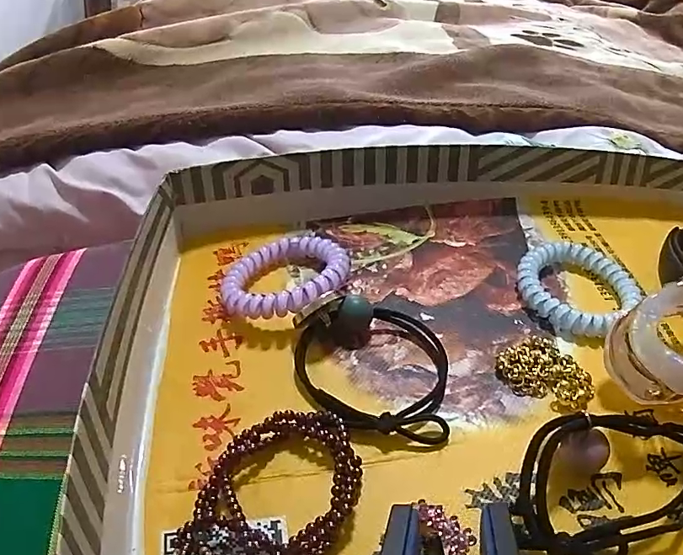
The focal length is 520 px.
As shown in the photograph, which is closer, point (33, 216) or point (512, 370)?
point (512, 370)

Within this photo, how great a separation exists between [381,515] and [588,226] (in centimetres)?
18.5

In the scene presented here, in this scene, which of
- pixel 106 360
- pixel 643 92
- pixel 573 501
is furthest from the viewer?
pixel 643 92

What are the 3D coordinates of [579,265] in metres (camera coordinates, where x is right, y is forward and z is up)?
(0.103, 0.210, 0.008)

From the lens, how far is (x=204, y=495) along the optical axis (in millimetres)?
135

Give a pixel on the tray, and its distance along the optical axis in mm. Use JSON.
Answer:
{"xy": [116, 402], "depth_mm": 150}

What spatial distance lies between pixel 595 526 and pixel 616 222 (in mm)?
182

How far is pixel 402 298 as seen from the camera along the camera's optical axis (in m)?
0.201

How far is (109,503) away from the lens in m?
0.127

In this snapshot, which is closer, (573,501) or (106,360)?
(573,501)

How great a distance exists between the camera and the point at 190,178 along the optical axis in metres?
0.237

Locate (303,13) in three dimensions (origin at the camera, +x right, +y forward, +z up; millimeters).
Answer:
(-82, 771, 433)

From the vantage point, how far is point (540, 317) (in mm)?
188

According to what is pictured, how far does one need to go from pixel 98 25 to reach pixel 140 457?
829mm

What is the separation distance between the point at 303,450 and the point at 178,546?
4.8 centimetres

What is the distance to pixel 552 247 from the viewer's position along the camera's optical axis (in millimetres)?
210

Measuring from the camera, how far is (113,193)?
0.419 meters

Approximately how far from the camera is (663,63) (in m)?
0.868
